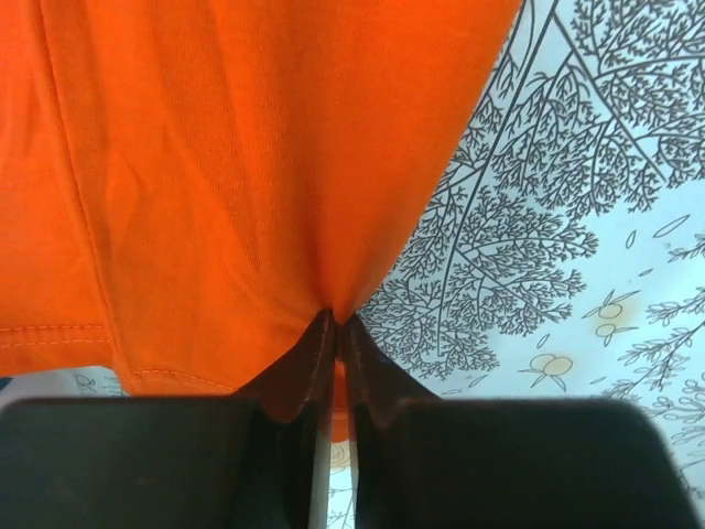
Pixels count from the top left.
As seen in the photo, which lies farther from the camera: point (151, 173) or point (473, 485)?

point (151, 173)

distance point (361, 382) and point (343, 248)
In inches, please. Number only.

1.9

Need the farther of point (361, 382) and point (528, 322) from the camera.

point (528, 322)

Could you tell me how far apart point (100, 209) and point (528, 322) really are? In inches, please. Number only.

5.4

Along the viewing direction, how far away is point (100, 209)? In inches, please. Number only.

4.9

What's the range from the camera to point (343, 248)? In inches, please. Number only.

4.9

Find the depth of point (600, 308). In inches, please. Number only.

5.3

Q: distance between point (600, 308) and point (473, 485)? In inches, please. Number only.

5.1

